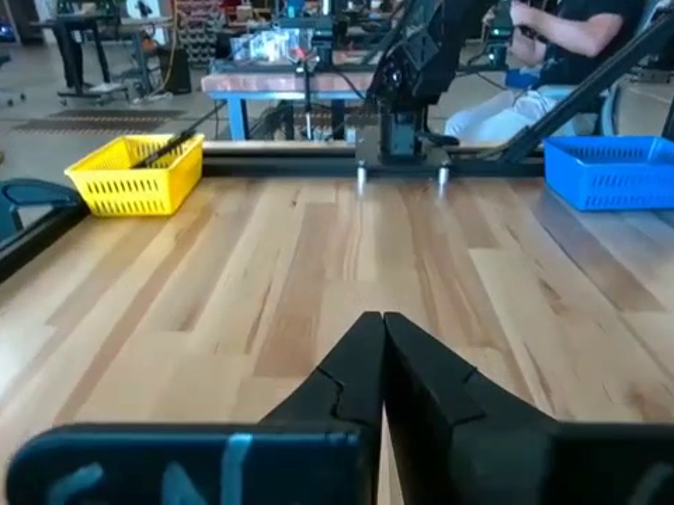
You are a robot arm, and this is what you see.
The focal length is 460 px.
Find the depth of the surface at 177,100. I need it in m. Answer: The surface at 177,100 sits about 5.200 m away.
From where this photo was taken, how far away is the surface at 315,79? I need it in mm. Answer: The surface at 315,79 sits about 1539 mm away.
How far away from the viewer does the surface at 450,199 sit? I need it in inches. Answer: I'd say 21.3 in.
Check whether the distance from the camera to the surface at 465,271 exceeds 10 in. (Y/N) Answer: Y.
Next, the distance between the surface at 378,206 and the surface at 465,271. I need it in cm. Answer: Around 16.2 cm.
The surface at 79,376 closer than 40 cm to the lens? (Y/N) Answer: Y.
